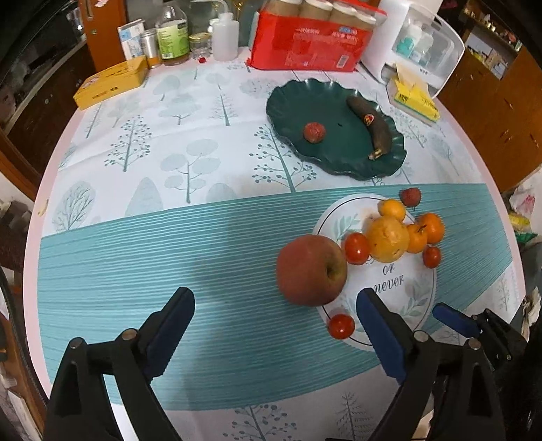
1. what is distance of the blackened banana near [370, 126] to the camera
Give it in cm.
32.0 cm.
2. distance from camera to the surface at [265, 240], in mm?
237 mm.
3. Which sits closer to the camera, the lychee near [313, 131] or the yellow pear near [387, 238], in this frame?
The yellow pear.
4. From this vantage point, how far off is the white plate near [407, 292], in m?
0.228 m.
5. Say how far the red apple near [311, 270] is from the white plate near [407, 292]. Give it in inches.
6.5 in.
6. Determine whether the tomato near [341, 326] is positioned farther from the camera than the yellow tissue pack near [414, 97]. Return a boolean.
False
